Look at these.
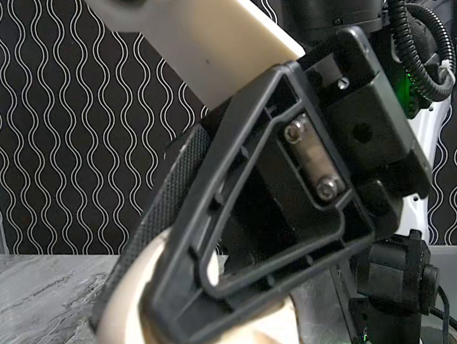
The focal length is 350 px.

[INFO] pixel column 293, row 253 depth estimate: 0.101 m
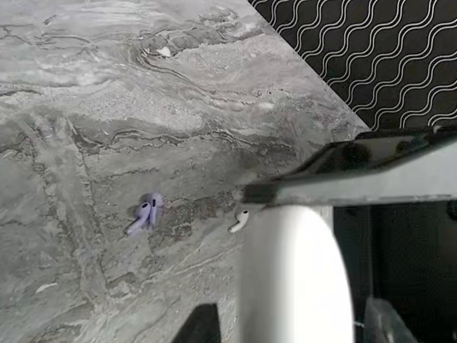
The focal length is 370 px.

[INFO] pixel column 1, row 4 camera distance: 0.466 m
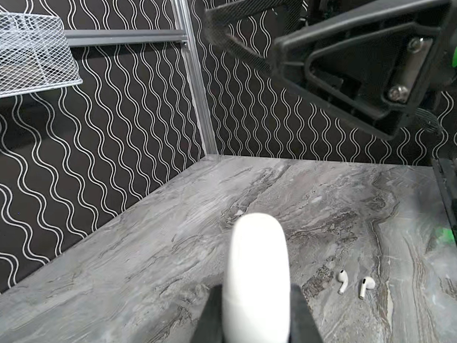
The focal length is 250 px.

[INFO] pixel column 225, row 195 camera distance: 0.648 m
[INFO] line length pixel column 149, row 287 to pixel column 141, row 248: 0.112 m
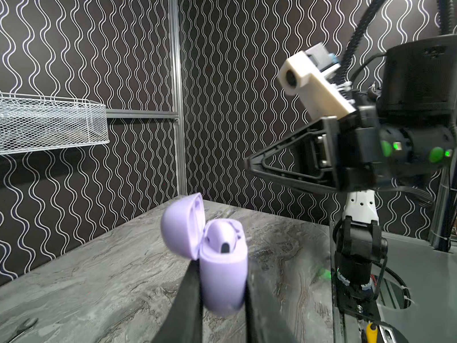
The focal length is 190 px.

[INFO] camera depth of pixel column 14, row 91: 0.471 m
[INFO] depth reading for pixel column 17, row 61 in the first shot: 0.743 m
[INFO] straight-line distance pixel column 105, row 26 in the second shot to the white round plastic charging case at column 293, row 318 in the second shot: 0.534 m
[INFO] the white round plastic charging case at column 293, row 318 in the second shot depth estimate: 0.074 m
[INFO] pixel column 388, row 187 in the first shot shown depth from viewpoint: 0.124 m
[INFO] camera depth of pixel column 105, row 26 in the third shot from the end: 0.527 m
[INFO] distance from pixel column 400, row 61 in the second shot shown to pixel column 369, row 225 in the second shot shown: 0.626 m
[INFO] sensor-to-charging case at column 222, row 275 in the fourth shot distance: 0.074 m
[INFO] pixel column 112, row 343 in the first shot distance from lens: 0.075 m
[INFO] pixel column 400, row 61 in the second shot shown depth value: 0.664 m
